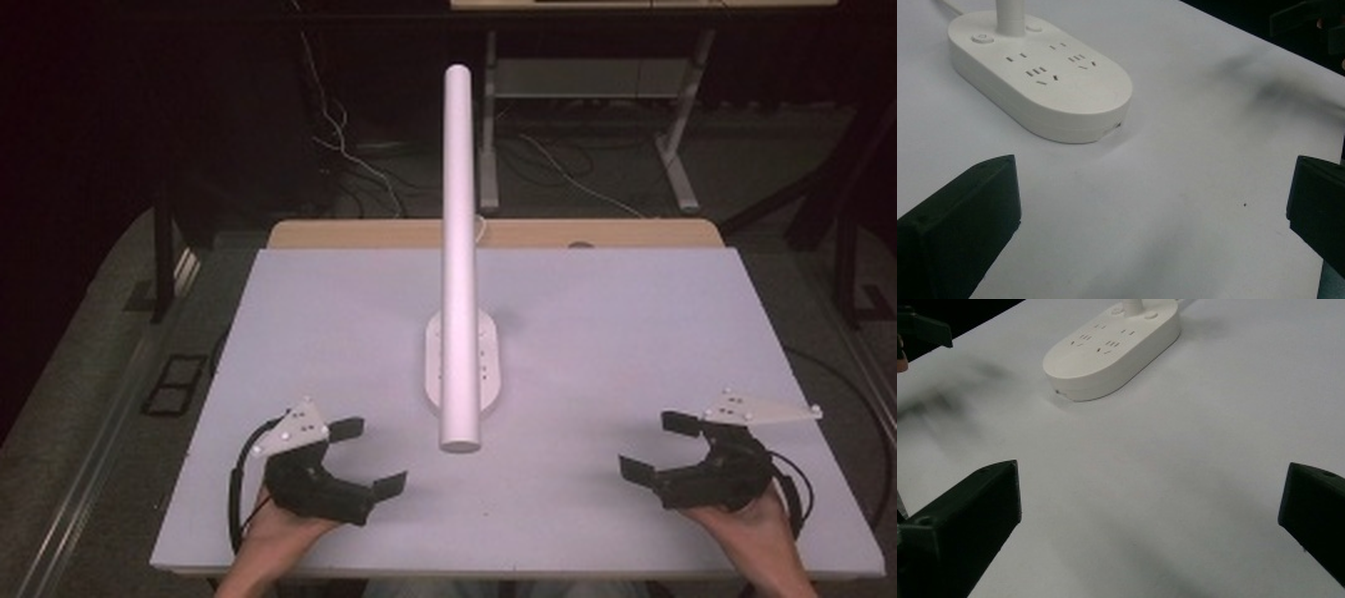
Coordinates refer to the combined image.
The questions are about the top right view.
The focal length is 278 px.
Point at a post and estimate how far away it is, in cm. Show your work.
Position in the image: (1011, 12)
Edge pixels: (997, 15), (1024, 14)
Size in pixels = √((1024 − 997)² + (15 − 14)²) = 27 px
Physical size ≈ 2.2 cm
Depth = focal length × physical size / size in pixels = 278 × 2.2 / 27 = 22.7 cm
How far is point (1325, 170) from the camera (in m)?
0.074
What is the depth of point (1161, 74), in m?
0.325
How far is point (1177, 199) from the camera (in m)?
0.197
